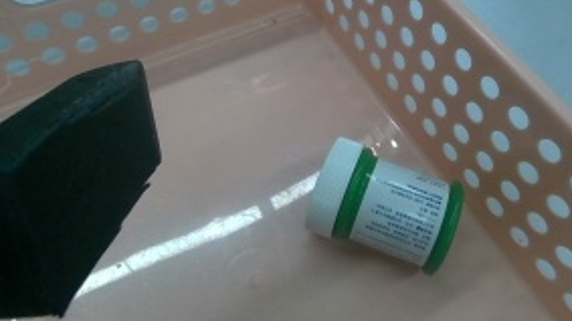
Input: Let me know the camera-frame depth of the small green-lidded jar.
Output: Its depth is about 16 cm.
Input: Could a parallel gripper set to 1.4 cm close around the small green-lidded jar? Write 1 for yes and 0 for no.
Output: 0
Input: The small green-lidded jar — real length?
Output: Probably 5 cm.
